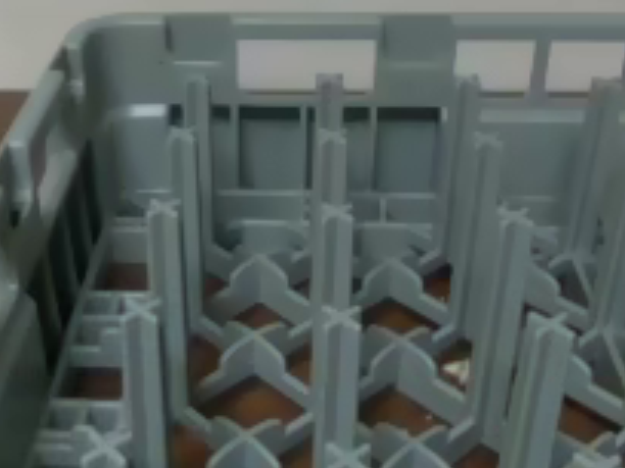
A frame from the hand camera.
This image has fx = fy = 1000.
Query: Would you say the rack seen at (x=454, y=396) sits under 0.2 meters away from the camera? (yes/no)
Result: No
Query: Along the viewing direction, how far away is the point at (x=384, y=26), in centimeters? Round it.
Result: 44 centimeters
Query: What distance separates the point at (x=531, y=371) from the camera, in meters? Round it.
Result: 0.27 meters
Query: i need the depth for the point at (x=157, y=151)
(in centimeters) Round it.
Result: 46 centimeters
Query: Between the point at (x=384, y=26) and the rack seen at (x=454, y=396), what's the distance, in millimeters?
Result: 171 millimeters
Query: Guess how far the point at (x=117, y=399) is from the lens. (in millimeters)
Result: 355 millimeters
